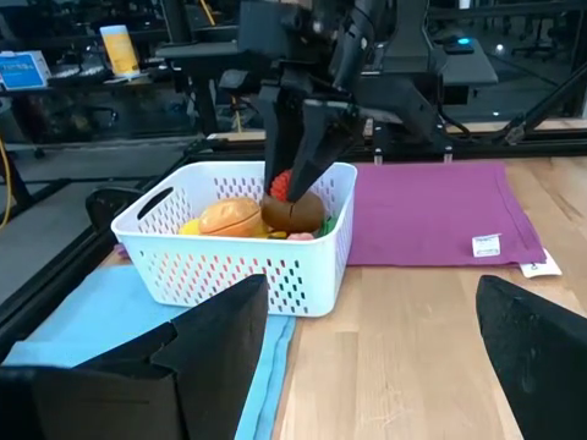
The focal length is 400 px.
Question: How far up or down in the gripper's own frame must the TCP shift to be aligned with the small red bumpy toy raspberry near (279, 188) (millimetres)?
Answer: 28 millimetres down

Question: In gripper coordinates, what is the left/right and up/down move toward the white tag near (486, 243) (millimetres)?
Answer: 135 millimetres to the right, then 97 millimetres down

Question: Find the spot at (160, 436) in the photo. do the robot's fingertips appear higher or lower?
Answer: higher

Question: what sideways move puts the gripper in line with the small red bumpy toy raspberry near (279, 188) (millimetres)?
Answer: 59 millimetres to the left

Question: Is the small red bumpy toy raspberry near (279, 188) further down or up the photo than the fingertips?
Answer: up

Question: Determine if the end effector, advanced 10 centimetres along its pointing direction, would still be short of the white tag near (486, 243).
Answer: yes

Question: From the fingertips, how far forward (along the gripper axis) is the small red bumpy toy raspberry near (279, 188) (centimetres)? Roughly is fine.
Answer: 22 centimetres

